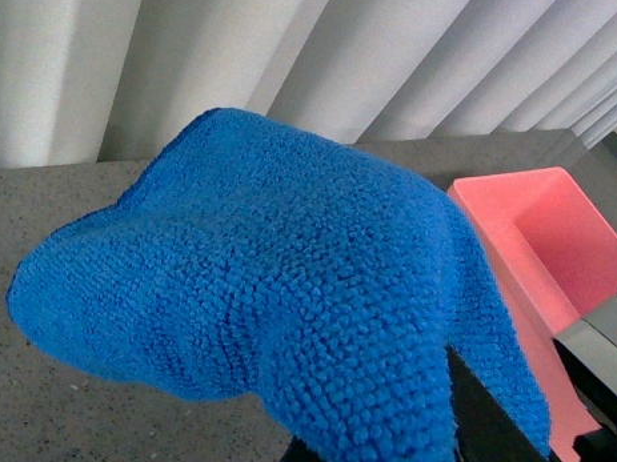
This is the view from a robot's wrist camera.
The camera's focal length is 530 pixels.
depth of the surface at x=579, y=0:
24.0 in.
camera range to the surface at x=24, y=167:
18.0 in.
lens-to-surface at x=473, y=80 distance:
25.9 in.
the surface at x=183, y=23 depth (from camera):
17.0 in.
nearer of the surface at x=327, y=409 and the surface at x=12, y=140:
The surface at x=327, y=409.
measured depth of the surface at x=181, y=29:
17.3 in.
